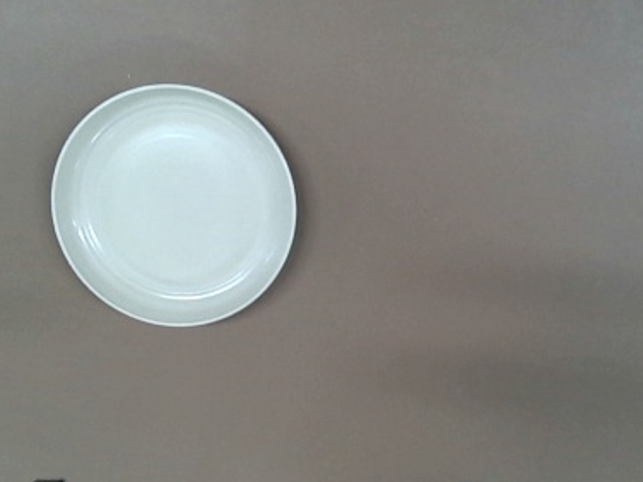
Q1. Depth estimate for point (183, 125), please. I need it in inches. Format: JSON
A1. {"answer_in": 21.1}

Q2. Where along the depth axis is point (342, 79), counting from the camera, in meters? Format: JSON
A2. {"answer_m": 0.537}

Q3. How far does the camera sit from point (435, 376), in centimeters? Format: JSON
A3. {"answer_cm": 59.3}

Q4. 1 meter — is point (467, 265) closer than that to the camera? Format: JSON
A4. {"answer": true}

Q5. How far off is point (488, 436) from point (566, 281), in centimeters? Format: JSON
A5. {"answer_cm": 16.0}

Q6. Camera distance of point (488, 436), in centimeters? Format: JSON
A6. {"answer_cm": 60.5}

